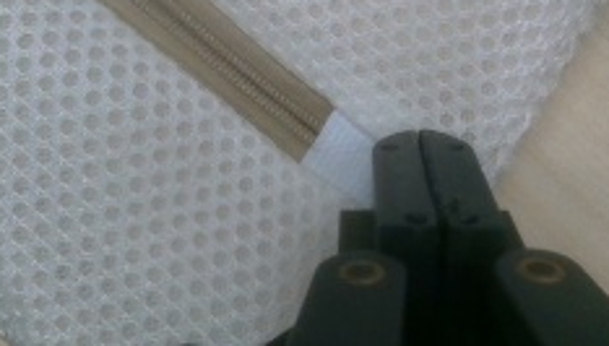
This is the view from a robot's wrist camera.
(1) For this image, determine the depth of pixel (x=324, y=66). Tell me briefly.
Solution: Pixel (x=324, y=66) sits about 94 millimetres away.
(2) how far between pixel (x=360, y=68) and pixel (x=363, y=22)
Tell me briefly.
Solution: It's about 8 millimetres.
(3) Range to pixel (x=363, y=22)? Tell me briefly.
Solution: Roughly 92 millimetres.
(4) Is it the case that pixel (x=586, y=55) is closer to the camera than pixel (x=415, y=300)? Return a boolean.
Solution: False
